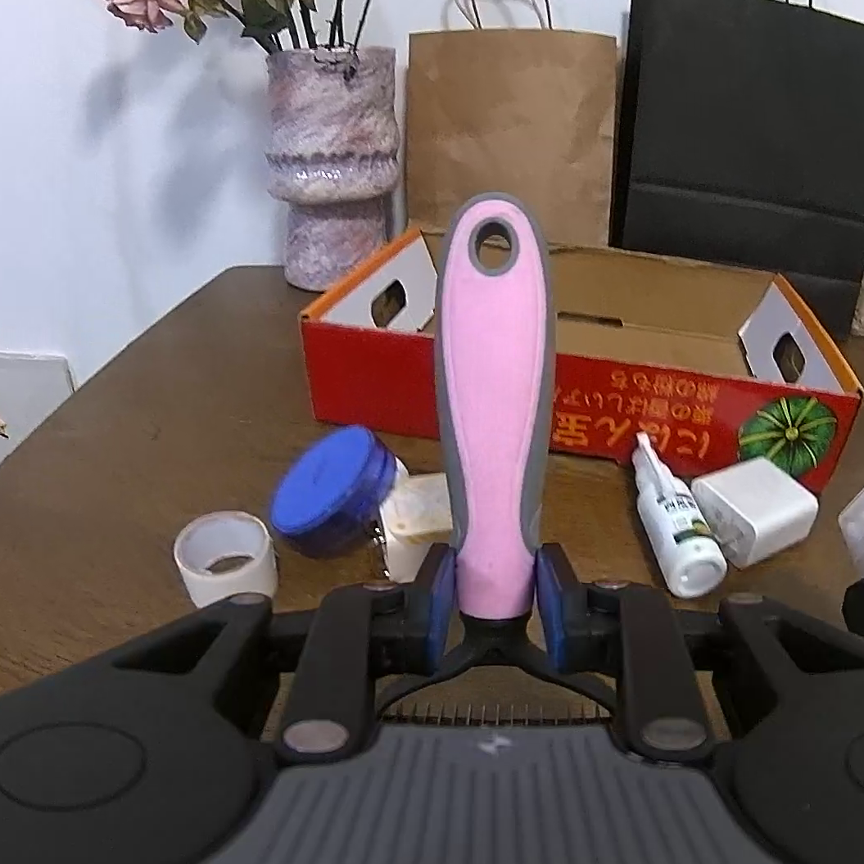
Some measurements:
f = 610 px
With x counting up from the image's left edge, would assigning the tape roll's x to the small white bottle at (685, 546) by mistake give an x that is too small or too large?
(1) too small
(2) too large
Answer:
(1)
Cropping in from just one edge, from which edge, bottom or top, would the tape roll survive longer than the mottled pink-grey ceramic vase?
(1) bottom
(2) top
Answer:
(2)
Should I tell a person facing the camera to turn to their right from the small white bottle at (685, 546) to find the tape roll?
(1) no
(2) yes
Answer:
(2)
Compared with the left side of the image, does the right side show less or more of the red box at (703, 380)?
(1) less
(2) more
Answer:
(2)
